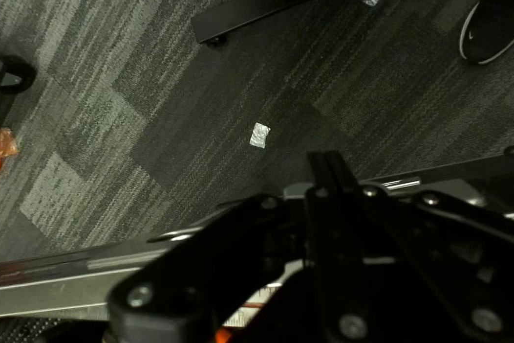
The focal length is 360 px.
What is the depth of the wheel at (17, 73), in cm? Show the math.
True span ~ 12.5 cm
Edges: (15, 94), (20, 58)
Apparent span = sqrt((20 - 15)**2 + (94 - 58)**2) = 36 px
Depth = focal length * true span / apparent span = 360 * 12.5 / 36 = 125.0 cm
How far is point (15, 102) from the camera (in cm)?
132.6
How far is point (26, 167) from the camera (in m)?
1.34
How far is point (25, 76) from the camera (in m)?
1.24
